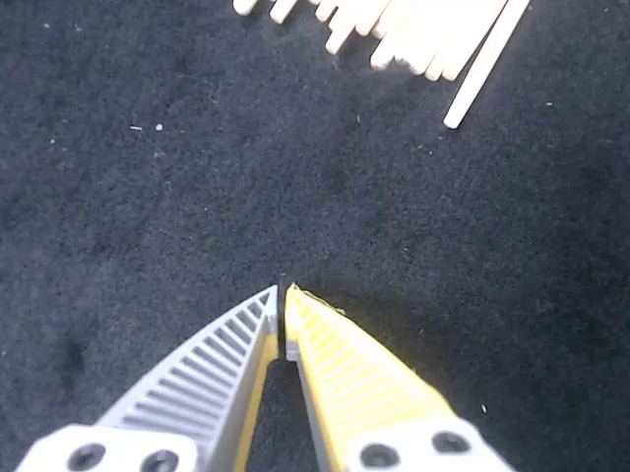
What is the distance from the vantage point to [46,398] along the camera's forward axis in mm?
138

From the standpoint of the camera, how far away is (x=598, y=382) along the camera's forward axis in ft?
0.437

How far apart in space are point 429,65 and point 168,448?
4.90 inches

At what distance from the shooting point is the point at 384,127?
0.461ft

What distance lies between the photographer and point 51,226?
0.141 meters

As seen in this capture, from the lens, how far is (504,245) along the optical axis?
0.137 m

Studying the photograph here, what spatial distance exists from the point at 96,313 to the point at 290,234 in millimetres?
65

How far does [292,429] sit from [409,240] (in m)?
0.067

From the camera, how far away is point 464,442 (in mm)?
72

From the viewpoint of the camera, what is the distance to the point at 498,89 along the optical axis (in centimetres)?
14.1

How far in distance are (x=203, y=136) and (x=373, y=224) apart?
60mm

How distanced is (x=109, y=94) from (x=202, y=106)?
0.098 feet

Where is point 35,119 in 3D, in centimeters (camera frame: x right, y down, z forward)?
(-8.6, -3.6, 14.4)

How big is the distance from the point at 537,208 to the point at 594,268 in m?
0.024

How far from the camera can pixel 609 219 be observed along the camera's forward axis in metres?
0.137

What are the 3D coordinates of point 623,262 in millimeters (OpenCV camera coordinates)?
(97, 10, 136)

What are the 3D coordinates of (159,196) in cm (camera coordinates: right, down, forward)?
(-4.5, -1.1, 14.1)

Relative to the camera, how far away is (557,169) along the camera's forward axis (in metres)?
0.138
